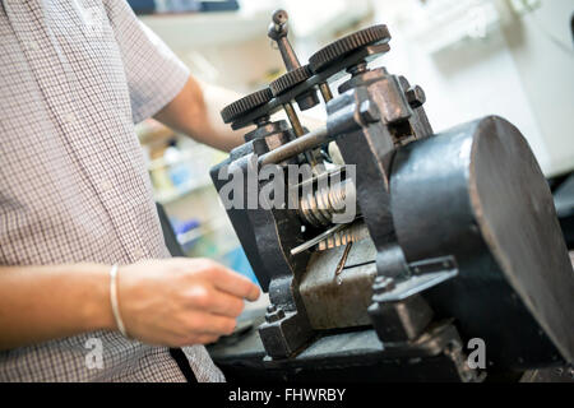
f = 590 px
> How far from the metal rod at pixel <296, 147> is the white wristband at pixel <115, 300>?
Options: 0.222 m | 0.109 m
0.222 m
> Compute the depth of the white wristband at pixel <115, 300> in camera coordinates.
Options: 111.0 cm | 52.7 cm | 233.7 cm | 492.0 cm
52.7 cm
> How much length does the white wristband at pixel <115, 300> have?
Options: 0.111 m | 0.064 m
0.064 m
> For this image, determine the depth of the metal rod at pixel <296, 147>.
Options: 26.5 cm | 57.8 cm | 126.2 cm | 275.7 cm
57.8 cm
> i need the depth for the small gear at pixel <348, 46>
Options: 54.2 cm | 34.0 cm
54.2 cm
